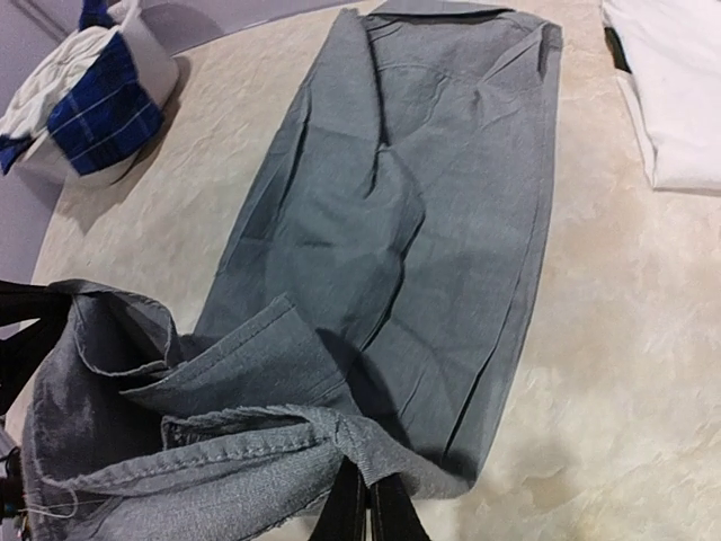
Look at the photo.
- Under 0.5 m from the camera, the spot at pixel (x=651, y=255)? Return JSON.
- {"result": true}
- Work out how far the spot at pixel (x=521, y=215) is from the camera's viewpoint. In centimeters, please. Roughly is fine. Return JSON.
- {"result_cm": 26}
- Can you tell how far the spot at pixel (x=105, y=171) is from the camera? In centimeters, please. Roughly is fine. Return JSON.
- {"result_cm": 42}
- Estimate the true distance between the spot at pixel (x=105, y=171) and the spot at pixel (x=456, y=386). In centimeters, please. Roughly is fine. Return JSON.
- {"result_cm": 49}
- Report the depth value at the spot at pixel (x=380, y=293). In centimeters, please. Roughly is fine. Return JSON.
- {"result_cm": 28}
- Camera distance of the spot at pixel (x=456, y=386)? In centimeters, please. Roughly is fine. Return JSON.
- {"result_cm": 23}
